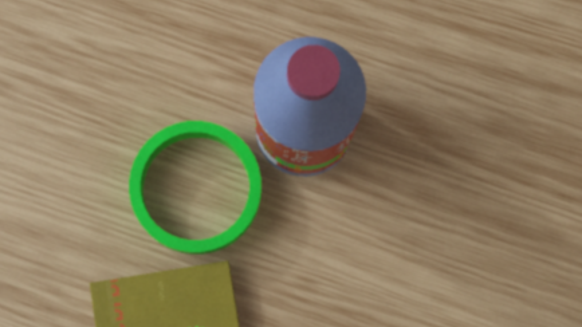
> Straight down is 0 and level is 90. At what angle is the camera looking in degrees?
9
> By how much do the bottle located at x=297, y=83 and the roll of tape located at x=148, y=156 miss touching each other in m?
0.008
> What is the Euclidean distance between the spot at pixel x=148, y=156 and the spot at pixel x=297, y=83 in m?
0.190
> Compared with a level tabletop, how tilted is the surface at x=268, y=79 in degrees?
60
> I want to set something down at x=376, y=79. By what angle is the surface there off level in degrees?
0
